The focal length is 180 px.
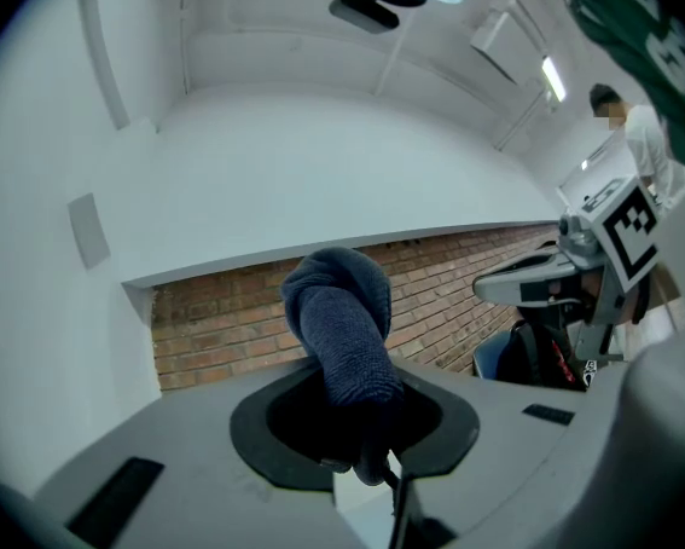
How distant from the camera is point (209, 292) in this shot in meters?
0.592

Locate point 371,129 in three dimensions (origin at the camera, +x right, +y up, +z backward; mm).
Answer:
(192, 971, -1020)

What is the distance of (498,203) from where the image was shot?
1120 millimetres

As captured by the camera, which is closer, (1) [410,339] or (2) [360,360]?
(2) [360,360]

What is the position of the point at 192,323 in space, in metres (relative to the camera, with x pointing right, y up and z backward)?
(-0.537, -0.178, -0.540)

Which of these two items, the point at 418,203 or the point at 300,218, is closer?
the point at 300,218

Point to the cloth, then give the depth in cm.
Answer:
(346, 324), 8.6 cm

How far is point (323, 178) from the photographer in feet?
2.401

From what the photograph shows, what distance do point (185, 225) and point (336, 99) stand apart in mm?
1471

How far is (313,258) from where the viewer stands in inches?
4.58

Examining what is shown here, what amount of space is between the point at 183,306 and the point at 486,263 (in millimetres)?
1593

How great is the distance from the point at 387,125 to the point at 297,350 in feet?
5.132

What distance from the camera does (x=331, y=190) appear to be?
0.715 metres

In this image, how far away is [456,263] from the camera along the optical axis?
3.015 feet

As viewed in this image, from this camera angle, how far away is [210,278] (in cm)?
60.9

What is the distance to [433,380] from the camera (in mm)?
76

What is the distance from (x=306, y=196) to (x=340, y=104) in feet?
3.614

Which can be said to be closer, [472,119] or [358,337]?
[358,337]
